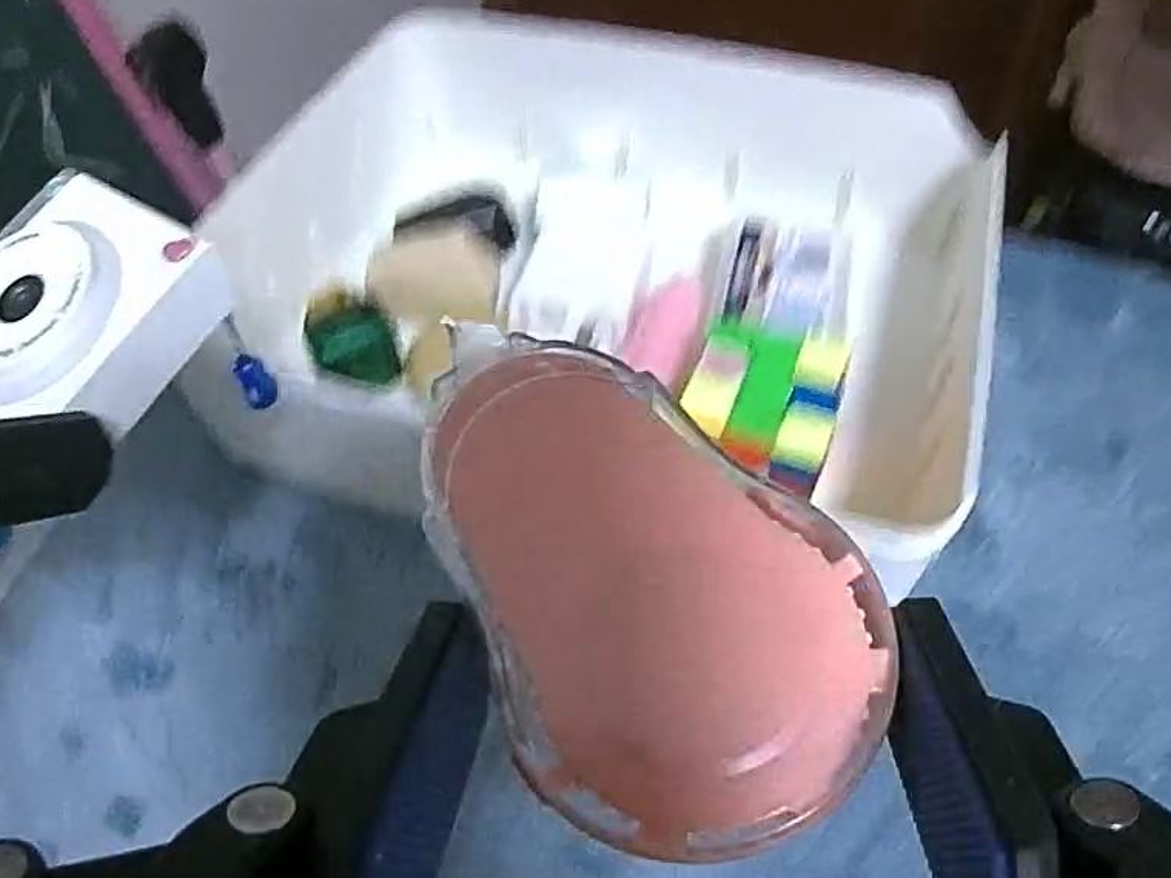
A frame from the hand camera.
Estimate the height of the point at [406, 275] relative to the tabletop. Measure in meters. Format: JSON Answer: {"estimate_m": 0.032}
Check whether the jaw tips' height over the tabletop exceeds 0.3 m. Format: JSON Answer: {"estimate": false}
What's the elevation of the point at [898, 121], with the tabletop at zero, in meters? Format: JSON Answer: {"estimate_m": 0.068}
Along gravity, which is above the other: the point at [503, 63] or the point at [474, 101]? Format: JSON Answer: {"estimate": "point at [503, 63]"}
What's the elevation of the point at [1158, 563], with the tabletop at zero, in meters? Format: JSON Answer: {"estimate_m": 0.000}
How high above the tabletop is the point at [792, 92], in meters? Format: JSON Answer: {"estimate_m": 0.072}
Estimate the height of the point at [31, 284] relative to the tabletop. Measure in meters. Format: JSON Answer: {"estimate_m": 0.208}
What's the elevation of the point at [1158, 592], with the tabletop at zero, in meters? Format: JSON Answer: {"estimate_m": 0.000}
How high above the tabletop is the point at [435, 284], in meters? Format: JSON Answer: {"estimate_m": 0.027}
